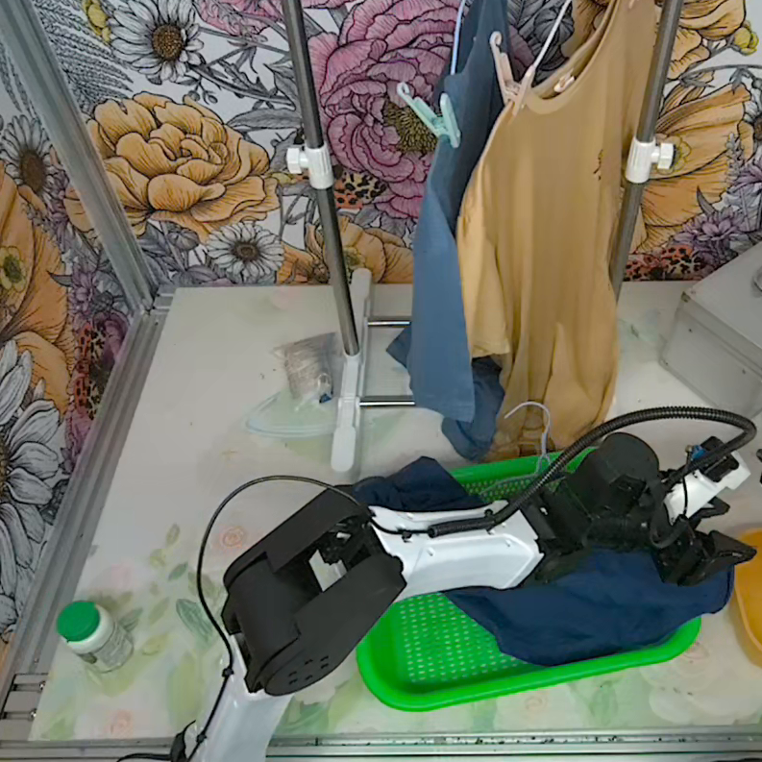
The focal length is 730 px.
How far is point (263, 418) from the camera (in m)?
1.08
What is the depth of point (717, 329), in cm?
99.7
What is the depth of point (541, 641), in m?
0.85
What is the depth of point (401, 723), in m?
0.81
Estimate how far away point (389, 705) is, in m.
0.73
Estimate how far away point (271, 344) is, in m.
1.17
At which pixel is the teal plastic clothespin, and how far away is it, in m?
(442, 123), 0.632 m
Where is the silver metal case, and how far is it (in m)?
(746, 335), 0.971 m
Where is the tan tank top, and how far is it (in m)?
(550, 165), 0.696 m
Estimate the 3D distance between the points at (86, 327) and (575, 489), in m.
0.81
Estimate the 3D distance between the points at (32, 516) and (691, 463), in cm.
83.0
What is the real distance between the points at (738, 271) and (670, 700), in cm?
57.8
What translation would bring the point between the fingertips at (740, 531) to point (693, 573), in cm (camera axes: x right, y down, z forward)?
-6.8, 2.7, -5.7
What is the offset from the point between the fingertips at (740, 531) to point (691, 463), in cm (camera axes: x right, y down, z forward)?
-8.1, -8.7, -9.2
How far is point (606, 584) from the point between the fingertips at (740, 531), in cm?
15.5
